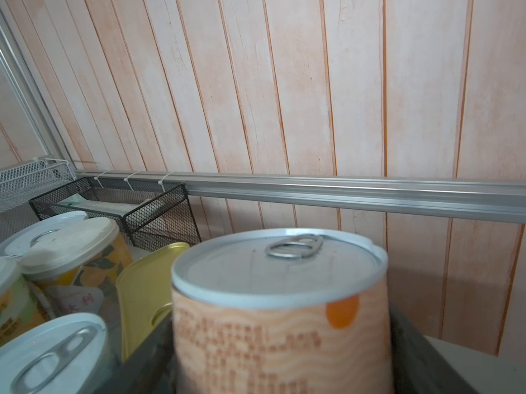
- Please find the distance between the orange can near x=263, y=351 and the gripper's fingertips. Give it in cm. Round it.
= 4
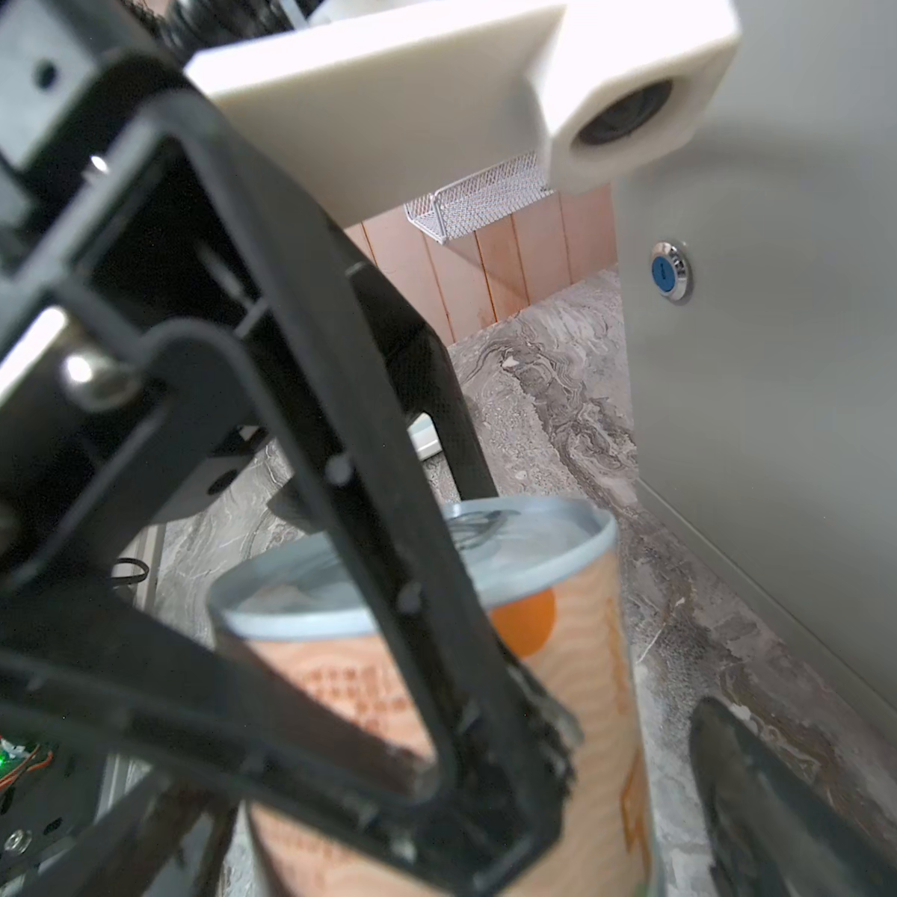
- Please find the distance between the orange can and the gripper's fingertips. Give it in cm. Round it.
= 5
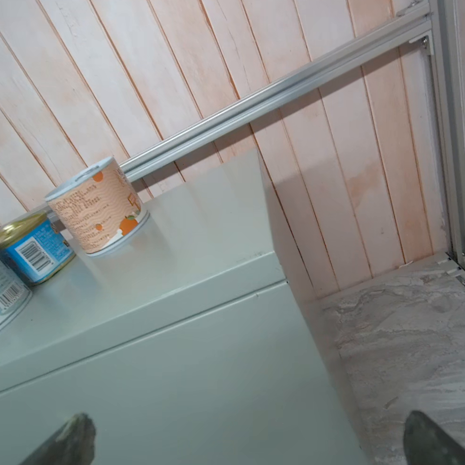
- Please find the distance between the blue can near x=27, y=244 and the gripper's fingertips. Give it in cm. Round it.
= 29
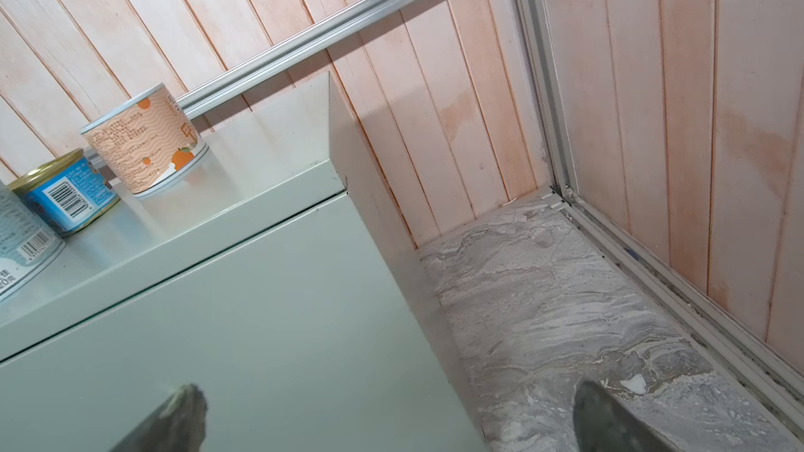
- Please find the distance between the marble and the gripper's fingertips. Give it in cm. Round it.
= 43
